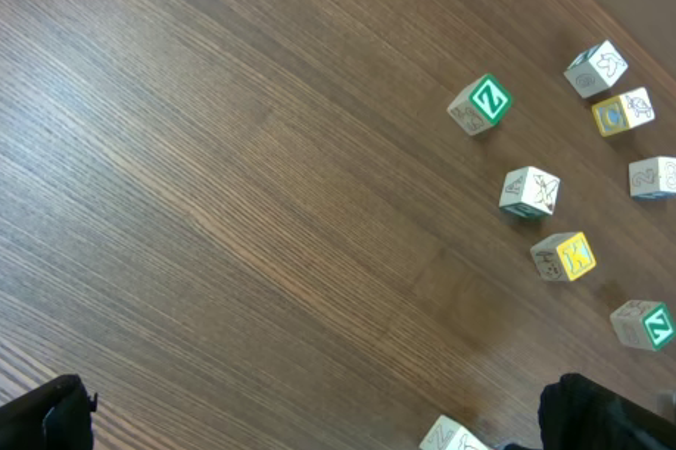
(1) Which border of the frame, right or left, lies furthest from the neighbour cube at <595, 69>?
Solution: left
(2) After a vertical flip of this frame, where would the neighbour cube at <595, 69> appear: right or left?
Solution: right
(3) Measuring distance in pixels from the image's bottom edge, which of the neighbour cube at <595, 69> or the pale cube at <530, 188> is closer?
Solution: the pale cube
